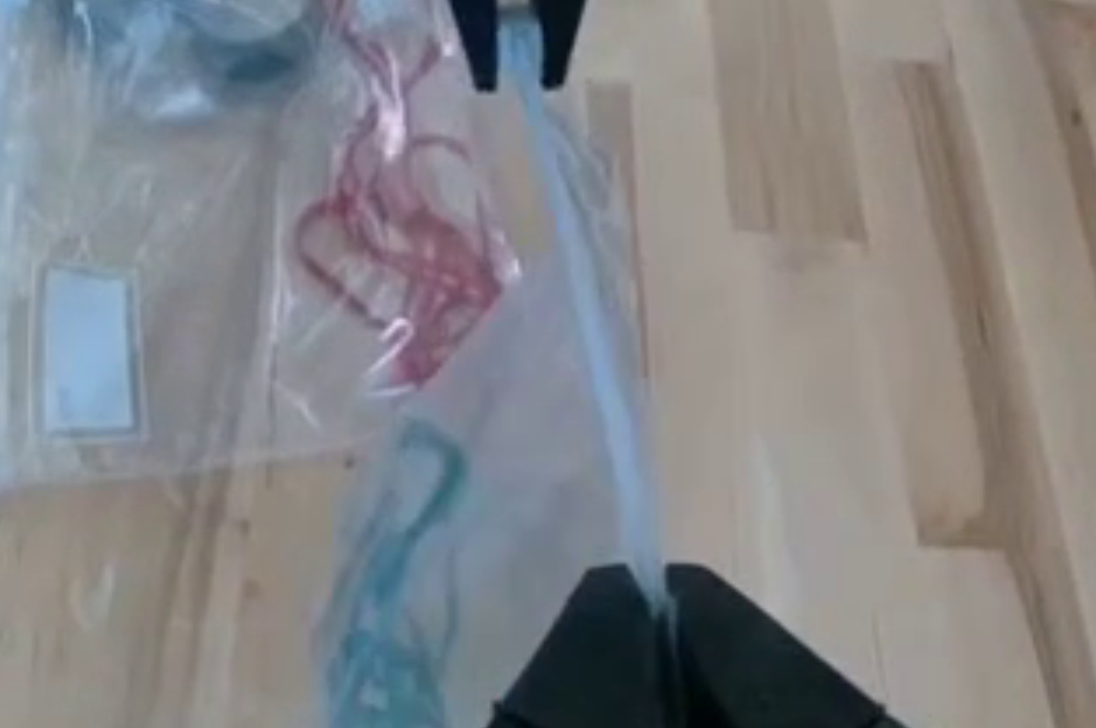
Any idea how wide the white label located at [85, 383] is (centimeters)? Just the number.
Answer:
2.4
